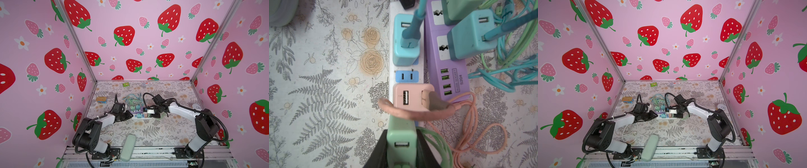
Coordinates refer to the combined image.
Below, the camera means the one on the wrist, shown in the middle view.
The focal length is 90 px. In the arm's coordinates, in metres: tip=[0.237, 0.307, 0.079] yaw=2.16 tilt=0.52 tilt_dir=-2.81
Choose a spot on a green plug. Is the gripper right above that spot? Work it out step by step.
Green plug: pixel (401, 143)
Where the gripper would land: (401, 135)
Offset right in the image ≈ -0.002 m
Offset up in the image ≈ 0.002 m
Image right, in the arm's axes = (cos(yaw), sin(yaw)) = (cos(2.16), sin(2.16)) = (-0.556, 0.831)
Image up, in the arm's axes = (-sin(yaw), cos(yaw)) = (-0.831, -0.556)
Move = offset right * image right + offset up * image up = -0.002 * (-0.556, 0.831) + 0.002 * (-0.831, -0.556) = (-0.001, -0.003) m
Target = tip + move = (0.237, 0.307) + (-0.001, -0.003) = (0.236, 0.304) m
Length of the move = sqrt((-0.001)^2 + (-0.003)^2) = 0.003 m
Lined up (within 0.02 m)? 0.003 < 0.02, so yes
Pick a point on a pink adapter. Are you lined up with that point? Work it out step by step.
Pink adapter: pixel (413, 97)
Where the gripper would land: (401, 135)
Offset right in the image ≈ 0.012 m
Offset up in the image ≈ 0.036 m
Image right, in the arm's axes = (cos(yaw), sin(yaw)) = (cos(2.16), sin(2.16)) = (-0.556, 0.831)
Image up, in the arm's axes = (-sin(yaw), cos(yaw)) = (-0.831, -0.556)
Move = offset right * image right + offset up * image up = 0.012 * (-0.556, 0.831) + 0.036 * (-0.831, -0.556) = (-0.037, -0.010) m
Target = tip + move = (0.237, 0.307) + (-0.037, -0.010) = (0.200, 0.297) m
Length of the move = sqrt((-0.037)^2 + (-0.010)^2) = 0.038 m
Lined up (within 0.02 m)? 0.038 >= 0.02, so no
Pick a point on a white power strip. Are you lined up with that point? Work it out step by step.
White power strip: pixel (392, 73)
Where the gripper would land: (401, 135)
Offset right in the image ≈ -0.006 m
Offset up in the image ≈ 0.063 m
Image right, in the arm's axes = (cos(yaw), sin(yaw)) = (cos(2.16), sin(2.16)) = (-0.556, 0.831)
Image up, in the arm's axes = (-sin(yaw), cos(yaw)) = (-0.831, -0.556)
Move = offset right * image right + offset up * image up = -0.006 * (-0.556, 0.831) + 0.063 * (-0.831, -0.556) = (-0.049, -0.040) m
Target = tip + move = (0.237, 0.307) + (-0.049, -0.040) = (0.188, 0.267) m
Length of the move = sqrt((-0.049)^2 + (-0.040)^2) = 0.063 m
Lined up (within 0.02 m)? 0.063 >= 0.02, so no
